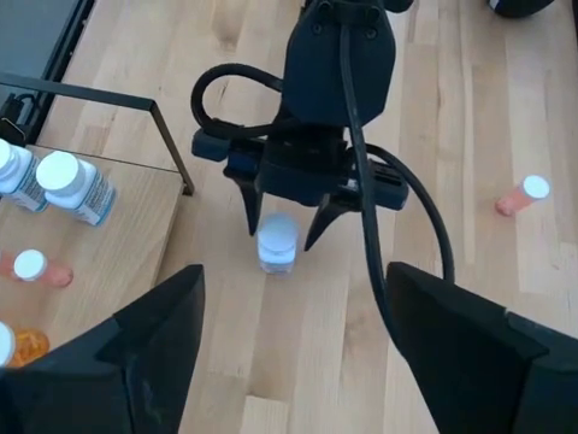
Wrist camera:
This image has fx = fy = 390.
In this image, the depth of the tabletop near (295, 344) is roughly 42.4 cm.
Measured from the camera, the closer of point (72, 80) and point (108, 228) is point (108, 228).
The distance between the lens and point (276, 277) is 44.7 cm.
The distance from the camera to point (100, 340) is 6.2 cm.
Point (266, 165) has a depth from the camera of 27.2 cm.
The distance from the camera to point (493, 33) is 57.9 cm.
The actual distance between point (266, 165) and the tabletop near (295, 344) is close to 23.1 cm.
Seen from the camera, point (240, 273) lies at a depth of 44.7 cm.
